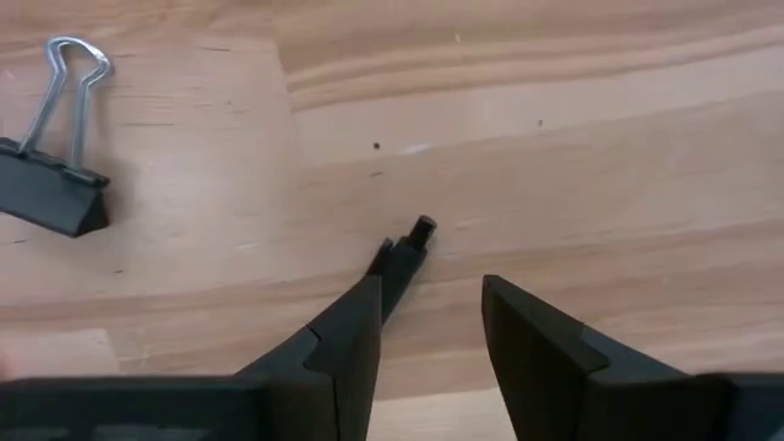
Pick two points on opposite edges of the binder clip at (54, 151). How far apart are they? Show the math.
True span ~ 5.6 cm
Edge pixels: (53, 230), (57, 37)
Apparent span = sqrt((57 - 53)**2 + (230 - 37)**2) = 193 px
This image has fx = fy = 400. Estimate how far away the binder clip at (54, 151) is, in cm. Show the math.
Depth = focal length * true span / apparent span = 400 * 5.6 / 193 = 11.6 cm
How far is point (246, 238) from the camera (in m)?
0.13
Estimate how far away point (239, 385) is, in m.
0.04
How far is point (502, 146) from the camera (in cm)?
11.9
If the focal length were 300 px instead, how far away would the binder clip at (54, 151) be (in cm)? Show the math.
Depth = focal length * true span / apparent span = 300 * 5.6 / 193 = 8.7 cm
